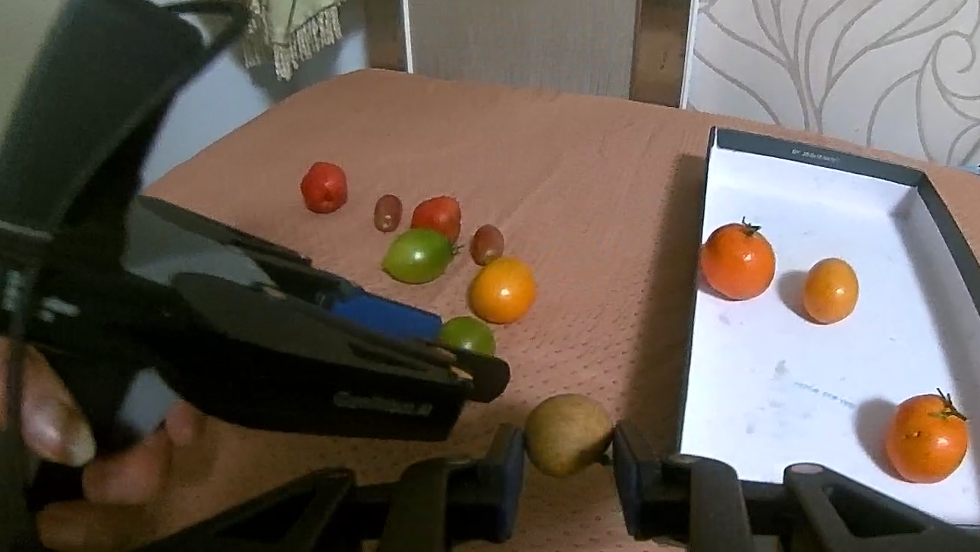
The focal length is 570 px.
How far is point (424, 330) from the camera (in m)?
0.234
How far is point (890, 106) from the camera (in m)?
0.552
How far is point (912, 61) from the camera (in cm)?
51.0
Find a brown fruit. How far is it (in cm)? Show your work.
Pixel: (570, 428)
Endpoints: (549, 397), (585, 468)
Span in the image = √((585 - 549)² + (468 - 397)²) = 80 px
Actual span ≈ 2.1 cm
Depth = focal length × actual span / span in the image = 570 × 2.1 / 80 = 15.0 cm
